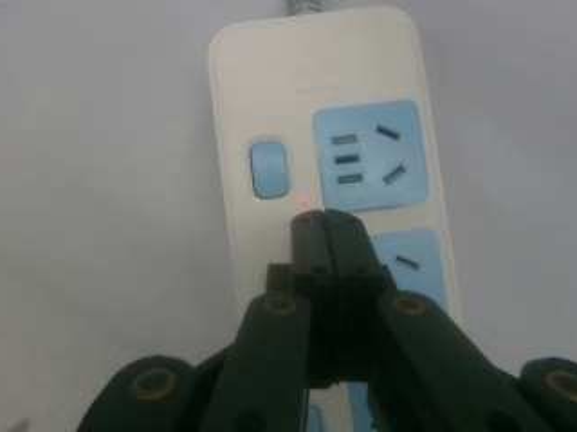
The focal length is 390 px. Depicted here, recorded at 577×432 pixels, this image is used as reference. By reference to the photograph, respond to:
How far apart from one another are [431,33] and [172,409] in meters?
0.164

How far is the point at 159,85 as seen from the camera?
0.513ft

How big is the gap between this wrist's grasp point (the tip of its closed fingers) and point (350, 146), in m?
0.034

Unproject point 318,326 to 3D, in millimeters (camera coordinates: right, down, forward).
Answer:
(6, 22, 77)

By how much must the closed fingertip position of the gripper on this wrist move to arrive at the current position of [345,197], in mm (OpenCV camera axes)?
(9, -13, 13)

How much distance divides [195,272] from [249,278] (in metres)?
0.037

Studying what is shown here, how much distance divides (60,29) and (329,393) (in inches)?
6.71

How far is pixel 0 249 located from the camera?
0.501 feet

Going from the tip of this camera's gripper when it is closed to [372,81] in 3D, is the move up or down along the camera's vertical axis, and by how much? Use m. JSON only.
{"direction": "up", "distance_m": 0.050}

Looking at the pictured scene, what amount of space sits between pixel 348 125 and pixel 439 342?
0.082 m

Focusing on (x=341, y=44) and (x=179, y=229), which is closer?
(x=341, y=44)

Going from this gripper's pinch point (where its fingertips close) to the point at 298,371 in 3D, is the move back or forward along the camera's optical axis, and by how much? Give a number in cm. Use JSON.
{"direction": "back", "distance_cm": 5.7}

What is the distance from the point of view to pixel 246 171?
127 mm

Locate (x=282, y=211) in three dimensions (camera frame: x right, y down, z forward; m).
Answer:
(-0.002, -0.001, 0.126)

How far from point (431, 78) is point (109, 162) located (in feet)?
0.439

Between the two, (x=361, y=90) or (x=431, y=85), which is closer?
(x=361, y=90)

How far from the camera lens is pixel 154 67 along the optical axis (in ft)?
0.514

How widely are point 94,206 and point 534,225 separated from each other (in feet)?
0.575

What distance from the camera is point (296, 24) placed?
129mm

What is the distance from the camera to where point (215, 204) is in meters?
0.155

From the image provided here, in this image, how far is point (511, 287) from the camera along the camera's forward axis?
0.155m

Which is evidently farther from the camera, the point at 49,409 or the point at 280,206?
the point at 49,409

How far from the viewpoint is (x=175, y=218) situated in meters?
0.154

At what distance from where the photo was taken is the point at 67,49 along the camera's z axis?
0.156m

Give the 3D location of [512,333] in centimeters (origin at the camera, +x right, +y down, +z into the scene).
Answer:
(8.9, 4.7, 15.4)
